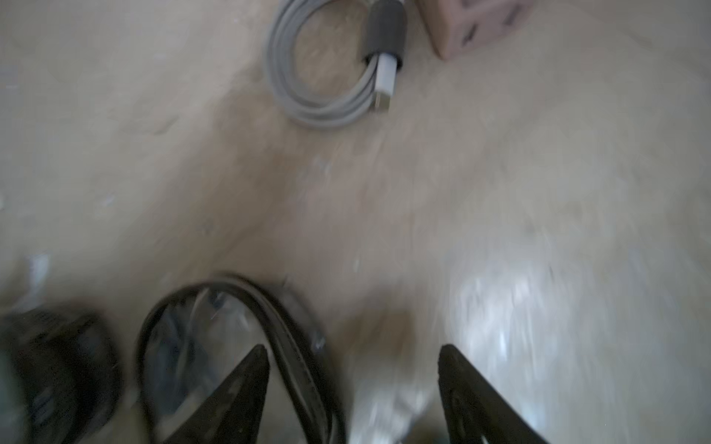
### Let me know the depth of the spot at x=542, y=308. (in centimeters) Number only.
11.0

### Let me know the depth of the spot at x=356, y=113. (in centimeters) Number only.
12.7

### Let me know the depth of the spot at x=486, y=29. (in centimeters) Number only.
11.3

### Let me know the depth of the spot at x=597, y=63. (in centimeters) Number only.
11.1

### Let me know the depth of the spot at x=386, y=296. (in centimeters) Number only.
12.0

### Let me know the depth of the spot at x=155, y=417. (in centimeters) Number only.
13.5

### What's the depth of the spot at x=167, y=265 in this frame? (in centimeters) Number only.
14.1

